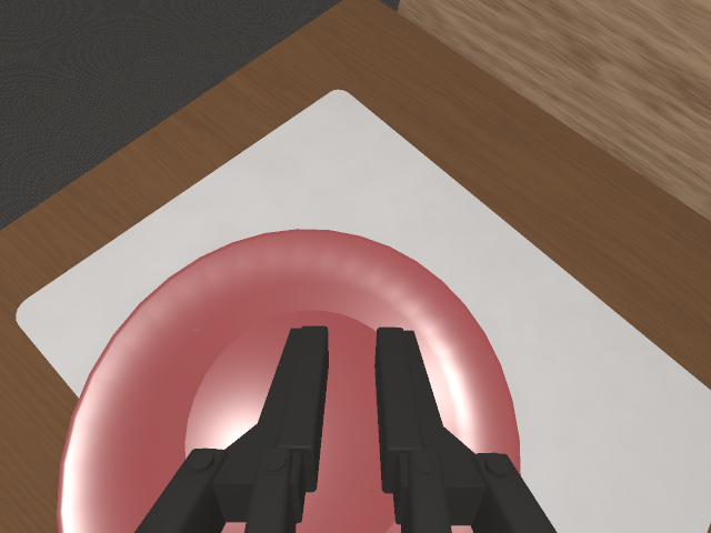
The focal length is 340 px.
Comparing the surface at [54, 200] with the surface at [102, 104], the nearer to the camera is the surface at [54, 200].
Relative to the camera, the surface at [477, 215] is deeper than the plate located at [228, 362] by 0.073 meters.
From the plate located at [228, 362] to the surface at [54, 200] it is 0.186 meters.
Seen from the camera, the surface at [28, 355] lies at a depth of 0.218 meters.
In the real scene, the surface at [41, 394] and the surface at [477, 215] are separated by 0.343 meters, point to point.
The estimated depth of the surface at [284, 174] from the camera is 0.290 meters.
Comparing the surface at [41, 394] with the surface at [701, 201], the object at greater depth is the surface at [701, 201].
